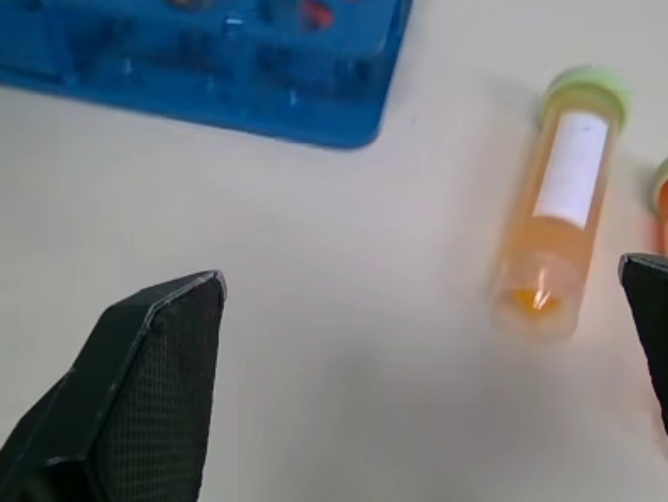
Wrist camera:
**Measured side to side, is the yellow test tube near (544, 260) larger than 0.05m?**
Nope.

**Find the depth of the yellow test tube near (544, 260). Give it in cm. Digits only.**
21.2

